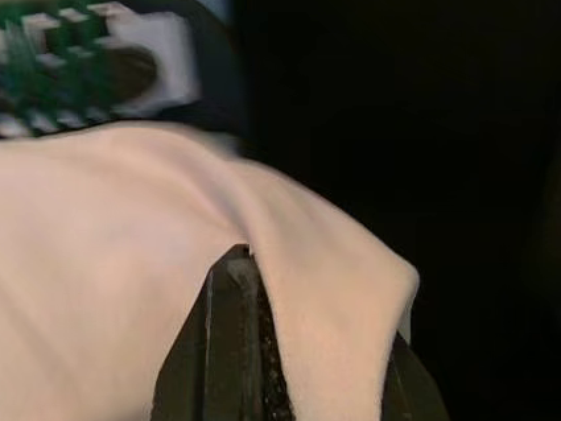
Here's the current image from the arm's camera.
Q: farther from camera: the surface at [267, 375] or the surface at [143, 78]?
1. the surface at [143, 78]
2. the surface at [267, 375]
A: 1.
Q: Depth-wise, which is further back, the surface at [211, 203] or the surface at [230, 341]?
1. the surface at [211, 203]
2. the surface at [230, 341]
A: 1.
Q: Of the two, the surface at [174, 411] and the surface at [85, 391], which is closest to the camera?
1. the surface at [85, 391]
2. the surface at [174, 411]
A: 2.
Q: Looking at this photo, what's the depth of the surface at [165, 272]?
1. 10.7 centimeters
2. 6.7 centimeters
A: 1.
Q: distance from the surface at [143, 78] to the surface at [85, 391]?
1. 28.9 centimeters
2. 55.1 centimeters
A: 2.
